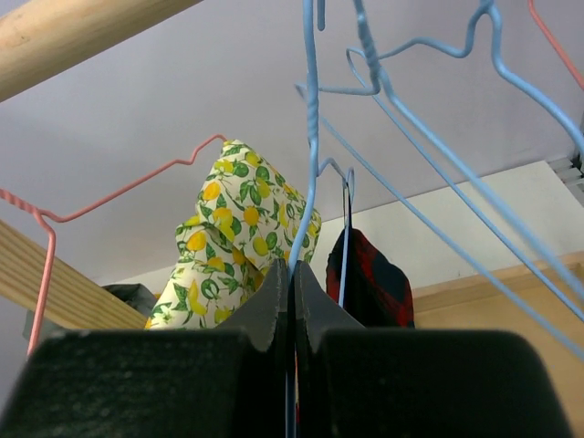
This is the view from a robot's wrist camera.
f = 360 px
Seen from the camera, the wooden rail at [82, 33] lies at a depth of 14.7 cm.
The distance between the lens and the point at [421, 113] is 60.2 cm.
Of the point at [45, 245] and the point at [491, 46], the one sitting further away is the point at [45, 245].
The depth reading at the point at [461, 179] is 71.5 cm.
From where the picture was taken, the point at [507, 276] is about 52.2 cm away.
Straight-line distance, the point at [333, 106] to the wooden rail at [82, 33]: 47.9 cm.
